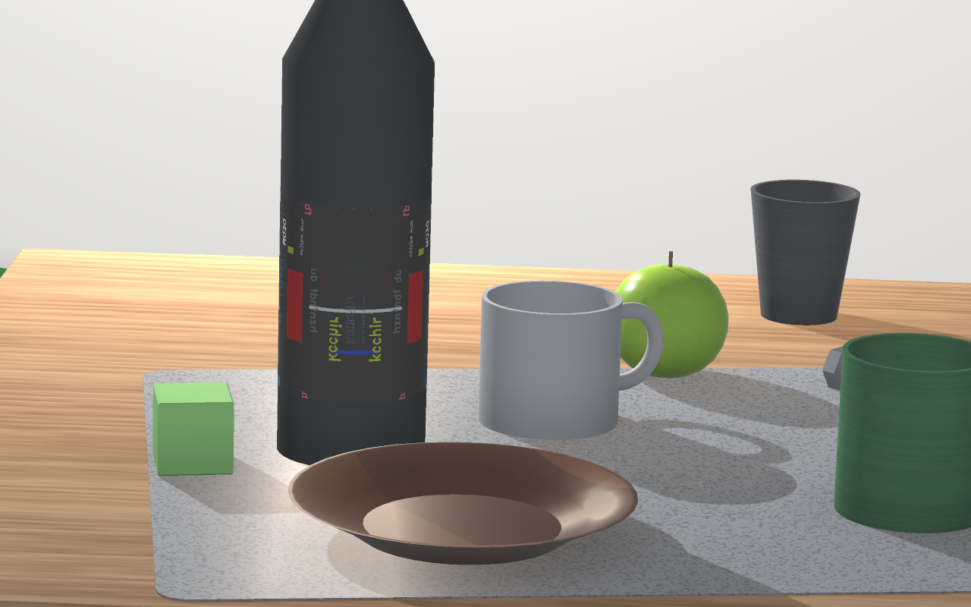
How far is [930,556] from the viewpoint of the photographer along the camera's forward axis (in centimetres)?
182.8

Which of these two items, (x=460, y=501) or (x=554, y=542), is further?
(x=460, y=501)

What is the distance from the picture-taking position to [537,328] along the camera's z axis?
2008 millimetres

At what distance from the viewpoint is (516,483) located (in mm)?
1904

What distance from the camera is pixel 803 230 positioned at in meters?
2.29

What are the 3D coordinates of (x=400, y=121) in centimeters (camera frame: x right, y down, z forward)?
(-4.8, -10.4, 191.1)

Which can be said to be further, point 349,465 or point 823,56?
point 823,56

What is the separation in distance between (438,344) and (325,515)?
16.99 inches

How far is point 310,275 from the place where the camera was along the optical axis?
1932mm

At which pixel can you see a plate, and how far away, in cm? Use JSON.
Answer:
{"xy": [463, 500], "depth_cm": 188.9}

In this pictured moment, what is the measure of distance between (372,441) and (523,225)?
3.71 metres

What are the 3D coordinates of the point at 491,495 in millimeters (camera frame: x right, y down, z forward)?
(4, 108, 1898)

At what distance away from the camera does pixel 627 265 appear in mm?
5610

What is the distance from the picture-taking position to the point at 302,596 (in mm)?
1735

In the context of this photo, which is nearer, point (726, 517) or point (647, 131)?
point (726, 517)

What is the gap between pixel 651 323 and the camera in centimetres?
207.9

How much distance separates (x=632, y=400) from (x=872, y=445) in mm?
276

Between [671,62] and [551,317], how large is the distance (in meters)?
3.53
